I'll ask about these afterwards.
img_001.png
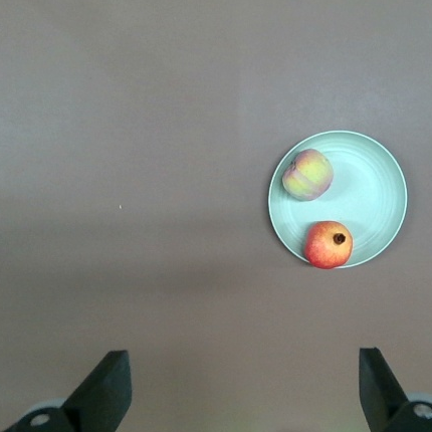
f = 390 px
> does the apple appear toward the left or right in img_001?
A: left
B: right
B
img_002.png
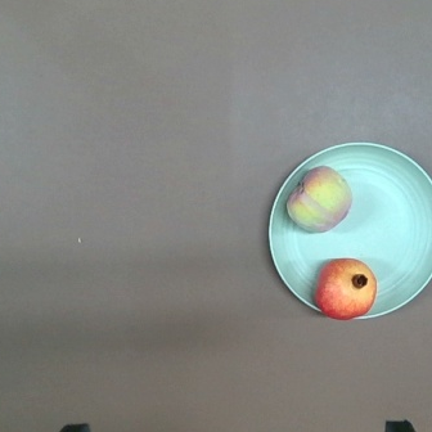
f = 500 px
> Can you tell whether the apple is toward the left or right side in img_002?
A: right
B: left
A
